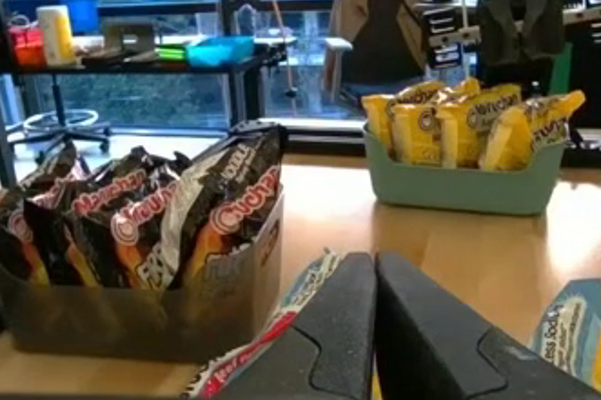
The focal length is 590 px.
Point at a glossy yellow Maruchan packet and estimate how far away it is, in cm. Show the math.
Pixel: (529, 128)
Endpoints: (515, 105), (542, 146)
Apparent span = sqrt((542 - 515)^2 + (146 - 105)^2) = 49 px
Actual span ≈ 4.7 cm
Depth = focal length * actual span / apparent span = 590 * 4.7 / 49 = 56.6 cm
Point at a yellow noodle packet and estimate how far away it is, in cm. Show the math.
Pixel: (414, 122)
Endpoints: (416, 104), (416, 164)
Apparent span = 164 - 104 = 60 px
Actual span ≈ 6.1 cm
Depth = focal length * actual span / apparent span = 590 * 6.1 / 60 = 60.0 cm
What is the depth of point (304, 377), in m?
0.062
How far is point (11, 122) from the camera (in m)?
3.905
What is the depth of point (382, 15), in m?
3.144
